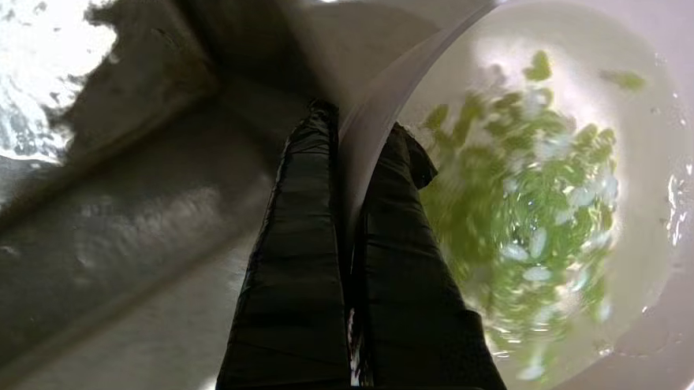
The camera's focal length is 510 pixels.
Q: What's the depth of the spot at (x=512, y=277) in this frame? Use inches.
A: 6.6 inches
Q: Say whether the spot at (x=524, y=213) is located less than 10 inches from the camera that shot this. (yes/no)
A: yes
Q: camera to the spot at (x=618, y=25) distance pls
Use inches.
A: 6.0 inches
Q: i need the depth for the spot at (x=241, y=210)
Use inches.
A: 7.3 inches
